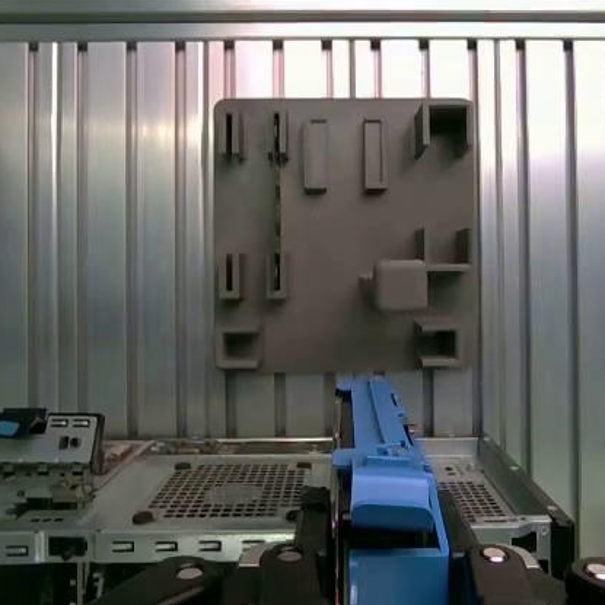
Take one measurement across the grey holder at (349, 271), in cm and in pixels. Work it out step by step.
Actual size ≈ 20.1 cm
Opposite edges: (215, 236), (475, 236)
Size in pixels = 475 - 215 = 260 px
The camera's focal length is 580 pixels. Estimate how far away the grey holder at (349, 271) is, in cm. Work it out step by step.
Depth = focal length · actual size / size in pixels = 580 · 20.1 / 260 = 44.8 cm
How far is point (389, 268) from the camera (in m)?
0.32
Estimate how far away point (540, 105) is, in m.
0.47
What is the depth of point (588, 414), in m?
0.47
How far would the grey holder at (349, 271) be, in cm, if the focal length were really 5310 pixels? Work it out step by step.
Depth = focal length · actual size / size in pixels = 5310 · 20.1 / 260 = 410.5 cm
